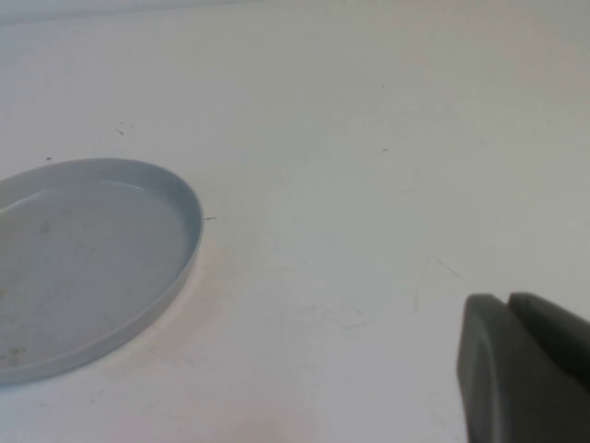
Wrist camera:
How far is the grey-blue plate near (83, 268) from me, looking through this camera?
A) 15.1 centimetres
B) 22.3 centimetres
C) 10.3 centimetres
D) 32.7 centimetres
D) 32.7 centimetres

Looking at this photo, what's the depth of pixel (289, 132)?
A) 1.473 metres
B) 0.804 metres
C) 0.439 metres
C) 0.439 metres

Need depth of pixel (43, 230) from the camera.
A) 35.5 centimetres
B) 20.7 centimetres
A) 35.5 centimetres

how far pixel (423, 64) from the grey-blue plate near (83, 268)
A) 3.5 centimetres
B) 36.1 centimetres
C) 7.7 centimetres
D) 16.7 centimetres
B) 36.1 centimetres

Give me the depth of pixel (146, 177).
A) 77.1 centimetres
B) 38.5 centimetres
B) 38.5 centimetres

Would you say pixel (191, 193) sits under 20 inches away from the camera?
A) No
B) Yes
B) Yes

